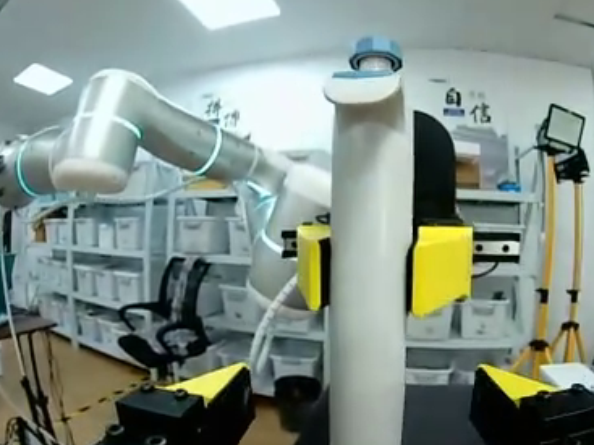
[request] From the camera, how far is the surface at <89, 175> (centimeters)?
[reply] 41.4cm
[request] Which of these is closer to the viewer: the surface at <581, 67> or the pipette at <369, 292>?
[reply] the pipette at <369, 292>
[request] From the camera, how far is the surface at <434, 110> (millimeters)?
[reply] 2268mm
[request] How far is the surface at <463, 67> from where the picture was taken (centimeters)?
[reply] 222.0cm
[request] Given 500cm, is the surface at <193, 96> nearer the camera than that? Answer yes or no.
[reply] yes
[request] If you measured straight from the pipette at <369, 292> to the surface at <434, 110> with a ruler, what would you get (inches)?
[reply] 99.6in
